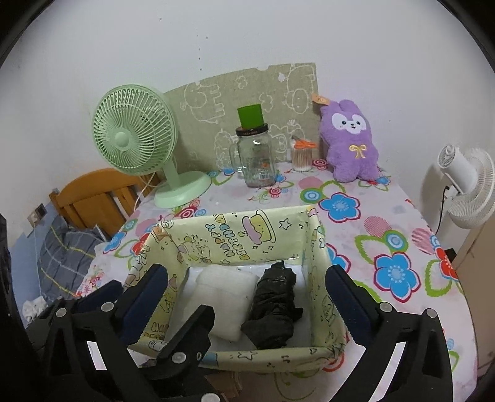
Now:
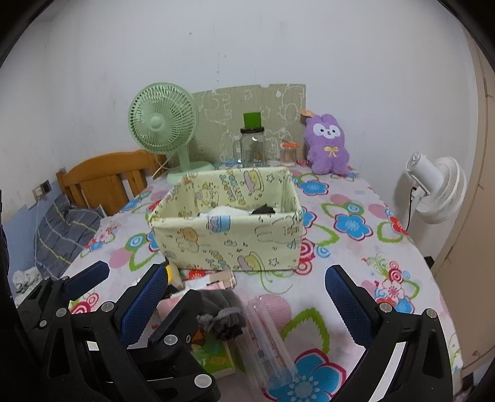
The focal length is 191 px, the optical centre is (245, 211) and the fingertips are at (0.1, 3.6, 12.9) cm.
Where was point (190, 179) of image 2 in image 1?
[164, 232]
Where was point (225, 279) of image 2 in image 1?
[227, 389]
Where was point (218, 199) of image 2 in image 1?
[209, 254]
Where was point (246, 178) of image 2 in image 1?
[246, 227]
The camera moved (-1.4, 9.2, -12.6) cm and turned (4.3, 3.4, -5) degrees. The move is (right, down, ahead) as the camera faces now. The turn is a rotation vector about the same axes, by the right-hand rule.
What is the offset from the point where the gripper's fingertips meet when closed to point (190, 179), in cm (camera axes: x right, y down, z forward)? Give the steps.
Same point in image 1: (164, 232)
Lens distortion: small
With the camera's turn undone = (164, 232) rotated by (-4.3, -3.4, 5) degrees = (147, 239)
Parallax in y = 239 − 179 = 60 px
Pixels from centre = 239 − 211 = 28 px
Depth = (focal length × move down − pixels from centre × move ahead) / parallax = (191 × 9.2 − 28 × (-12.6)) / 60 = (1757.2 − (-352.8)) / 60 = 2110 / 60 = 35.2 cm
Right of the camera ≈ -10.7 cm
Down from the camera ≈ -6.1 cm
From the fingertips = (right, down, depth) − fingertips = (-10.7, -6.1, 35.2) − (0.1, 3.6, 12.9) = (-10.8, -9.7, 22.3) cm
Would the fingertips close on that exact spot? no
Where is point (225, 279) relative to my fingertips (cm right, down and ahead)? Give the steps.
Same point in image 1: (227, 389)
Lens distortion: too large to triangulate
Depth ≈ 23.7 cm
Right of the camera ≈ -2.7 cm
Down from the camera ≈ 8.8 cm
From the fingertips = (right, down, depth) − fingertips = (-2.7, 8.8, 23.7) − (0.1, 3.6, 12.9) = (-2.8, 5.2, 10.8) cm
Would the fingertips close on that exact spot? no
